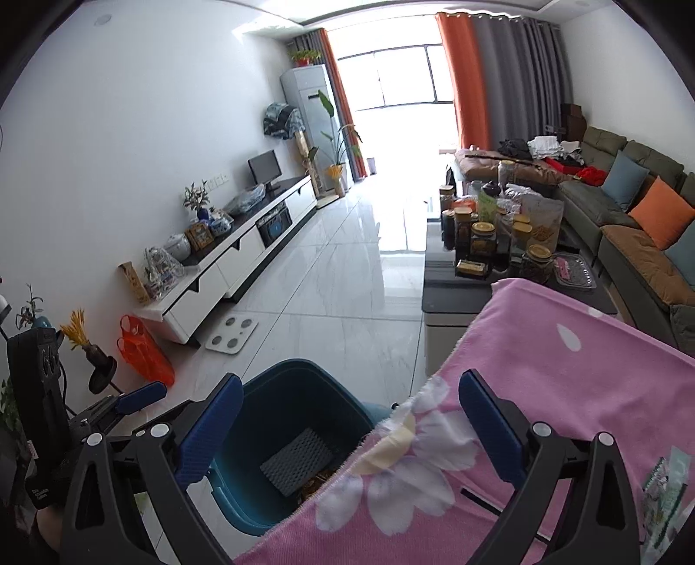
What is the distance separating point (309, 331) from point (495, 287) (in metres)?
1.138

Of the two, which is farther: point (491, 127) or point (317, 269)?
point (491, 127)

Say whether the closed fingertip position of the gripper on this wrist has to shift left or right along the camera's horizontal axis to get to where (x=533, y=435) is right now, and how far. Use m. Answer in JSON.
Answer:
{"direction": "right", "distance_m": 0.054}

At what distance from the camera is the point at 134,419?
1.017 metres

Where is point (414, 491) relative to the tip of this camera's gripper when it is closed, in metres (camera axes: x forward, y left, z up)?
(0.018, -0.044, -0.095)

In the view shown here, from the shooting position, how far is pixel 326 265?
185.1cm

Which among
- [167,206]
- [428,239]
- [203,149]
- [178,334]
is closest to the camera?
[428,239]

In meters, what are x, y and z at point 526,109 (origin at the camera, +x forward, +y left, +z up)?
(2.098, -2.195, 2.382)

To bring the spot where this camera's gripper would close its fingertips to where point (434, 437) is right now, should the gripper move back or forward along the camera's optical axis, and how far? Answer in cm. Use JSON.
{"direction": "forward", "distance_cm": 3.7}

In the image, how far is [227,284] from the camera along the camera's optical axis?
161.1cm

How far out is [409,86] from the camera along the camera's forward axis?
3.032 metres

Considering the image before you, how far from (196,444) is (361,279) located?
158.5cm

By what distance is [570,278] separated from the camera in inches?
25.53

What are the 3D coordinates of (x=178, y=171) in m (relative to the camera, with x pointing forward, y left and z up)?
(1.454, 1.222, 0.932)

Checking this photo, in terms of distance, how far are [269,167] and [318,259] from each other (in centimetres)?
125.3

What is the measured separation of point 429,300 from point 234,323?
1218 mm

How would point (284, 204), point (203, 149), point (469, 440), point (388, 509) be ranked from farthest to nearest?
point (284, 204)
point (203, 149)
point (469, 440)
point (388, 509)

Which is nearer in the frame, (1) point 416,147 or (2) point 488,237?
(2) point 488,237

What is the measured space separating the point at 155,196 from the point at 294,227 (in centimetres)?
132.1

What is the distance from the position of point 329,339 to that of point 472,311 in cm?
76.4

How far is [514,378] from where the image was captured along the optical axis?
188 mm

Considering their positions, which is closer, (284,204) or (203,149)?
(203,149)

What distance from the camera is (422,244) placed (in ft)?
5.997

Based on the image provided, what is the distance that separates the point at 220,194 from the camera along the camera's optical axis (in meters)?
1.887

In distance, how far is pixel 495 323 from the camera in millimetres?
242

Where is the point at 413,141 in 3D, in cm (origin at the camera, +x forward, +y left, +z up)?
(360.6, -102.2, 253.8)

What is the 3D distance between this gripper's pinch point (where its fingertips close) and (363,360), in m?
1.043
